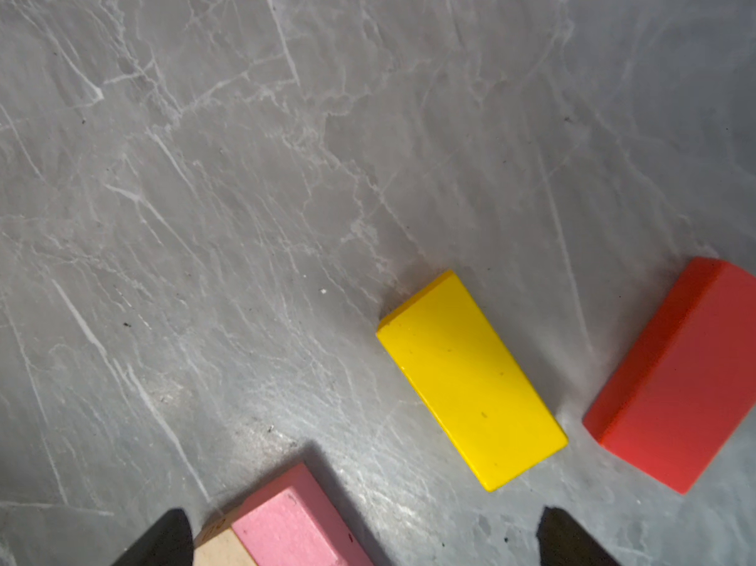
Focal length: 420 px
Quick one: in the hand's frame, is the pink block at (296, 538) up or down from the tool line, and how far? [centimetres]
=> It's 5.0 cm down.
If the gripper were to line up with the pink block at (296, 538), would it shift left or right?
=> Left, no doubt.
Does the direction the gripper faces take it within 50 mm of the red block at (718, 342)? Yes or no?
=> no
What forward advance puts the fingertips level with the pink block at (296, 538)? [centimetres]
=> About 3.3 cm, forward only.
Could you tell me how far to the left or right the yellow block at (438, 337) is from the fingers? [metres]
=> Looks like 0.024 m right.
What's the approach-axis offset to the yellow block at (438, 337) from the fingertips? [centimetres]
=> 4.7 cm or so.
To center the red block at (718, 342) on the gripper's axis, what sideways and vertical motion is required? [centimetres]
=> It's 10.1 cm right and 2.2 cm up.
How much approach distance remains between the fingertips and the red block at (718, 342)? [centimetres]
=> Something like 3.7 cm.
